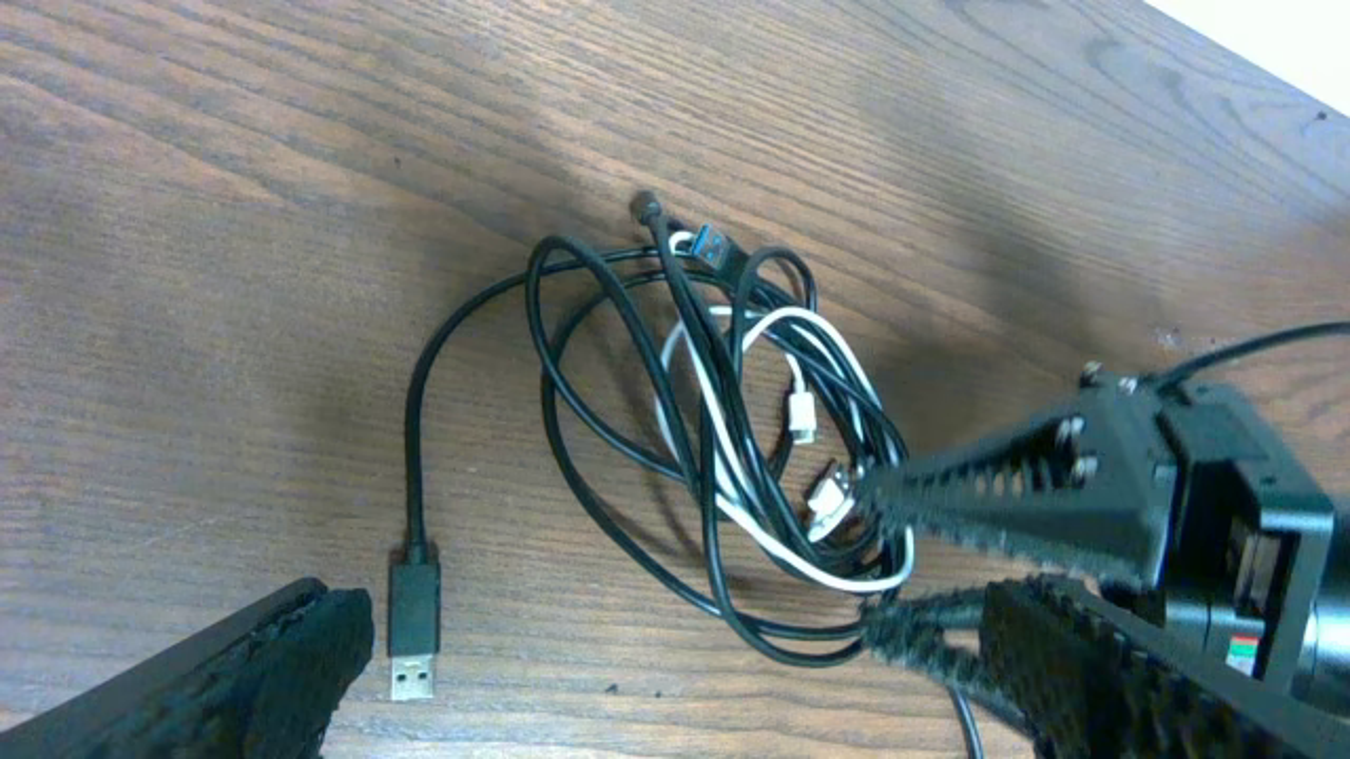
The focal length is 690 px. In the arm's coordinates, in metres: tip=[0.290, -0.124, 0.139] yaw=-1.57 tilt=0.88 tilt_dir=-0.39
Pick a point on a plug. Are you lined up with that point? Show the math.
Plug: at (414, 578)
Spot straight below the gripper: (481, 618)
Offset right in the picture ≈ -0.022 m
Offset up in the picture ≈ 0.012 m
Picture right, in the arm's axes = (cos(yaw), sin(yaw)) = (cos(-1.57), sin(-1.57)) = (0.001, -1.000)
Picture up, in the arm's axes = (-sin(yaw), cos(yaw)) = (1.000, 0.001)
Move = offset right × picture right + offset up × picture up = -0.022 × (0.001, -1.000) + 0.012 × (1.000, 0.001) = (0.012, 0.022) m
Target = tip + move = (0.290, -0.124) + (0.012, 0.022) = (0.302, -0.102) m
Distance to move = √(0.012² + 0.022²) = 0.025 m
Lined up (within 0.02 m)? 0.025 ≥ 0.02, so no
